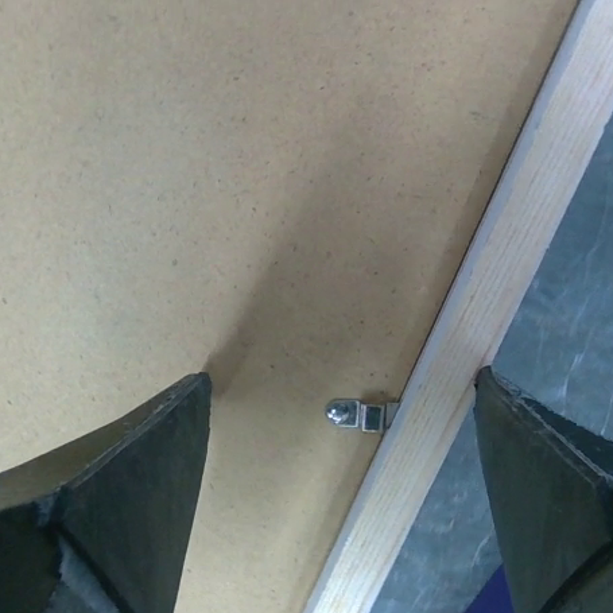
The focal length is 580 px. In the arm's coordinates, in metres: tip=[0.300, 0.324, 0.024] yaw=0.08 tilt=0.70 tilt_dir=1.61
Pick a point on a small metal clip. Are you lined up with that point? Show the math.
Small metal clip: pixel (360, 415)
Spot straight below the gripper: (339, 368)
Error right in the image ≈ 0.005 m
Error up in the image ≈ -0.013 m
Image right, in the arm's axes = (cos(yaw), sin(yaw)) = (cos(0.08), sin(0.08)) = (0.997, 0.080)
Image up, in the arm's axes = (-sin(yaw), cos(yaw)) = (-0.080, 0.997)
Move = error right * image right + error up * image up = 0.005 * (0.997, 0.080) + (-0.013) * (-0.080, 0.997) = (0.006, -0.013) m
New position = tip + move = (0.300, 0.324) + (0.006, -0.013) = (0.306, 0.311) m
Distance to move = sqrt(0.006^2 + (-0.013)^2) = 0.014 m
Lined up (within 0.02 m)? 0.014 < 0.02, so yes
